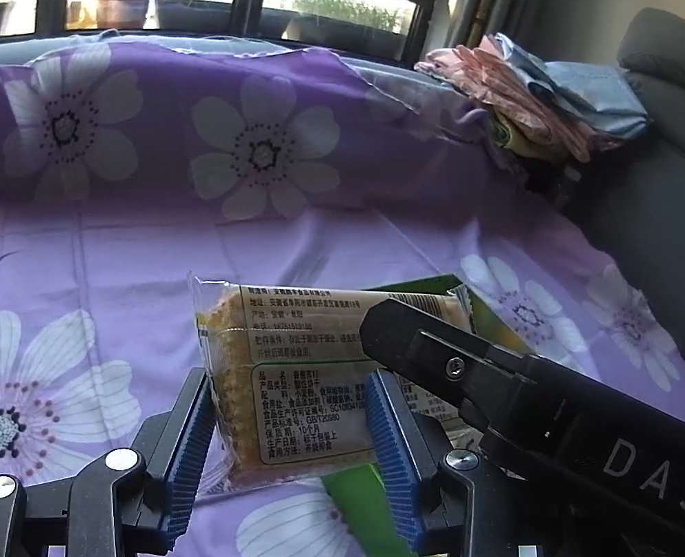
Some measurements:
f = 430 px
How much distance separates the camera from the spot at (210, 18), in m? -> Maybe 1.069 m.
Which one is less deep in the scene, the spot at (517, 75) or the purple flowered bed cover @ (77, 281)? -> The purple flowered bed cover @ (77, 281), I think.
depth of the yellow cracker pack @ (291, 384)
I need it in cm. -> Maybe 10.8 cm.
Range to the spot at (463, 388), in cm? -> It's 8.9 cm away.
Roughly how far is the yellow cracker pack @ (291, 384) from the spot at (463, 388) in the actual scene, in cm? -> That's roughly 4.5 cm.
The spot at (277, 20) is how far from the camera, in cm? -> Somewhere near 117.8 cm.
